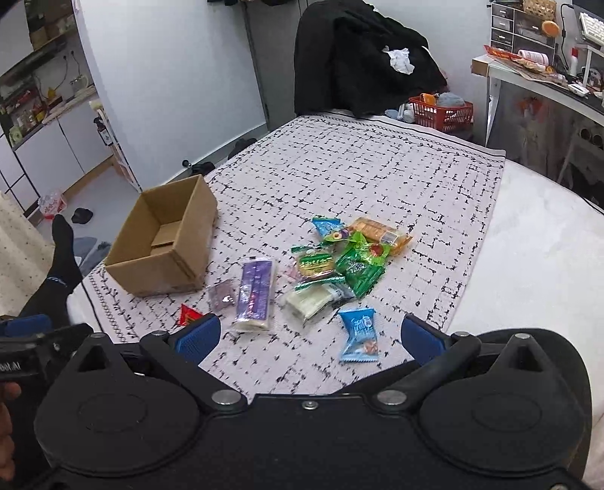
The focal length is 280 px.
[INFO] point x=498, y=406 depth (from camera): 4.5 centimeters.
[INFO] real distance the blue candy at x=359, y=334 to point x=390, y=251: 13.6 centimeters.
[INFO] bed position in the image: x=547, y=241
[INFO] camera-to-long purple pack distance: 37.6 centimeters.
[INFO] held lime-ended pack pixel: Held lime-ended pack not visible.
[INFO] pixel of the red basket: x=441, y=113
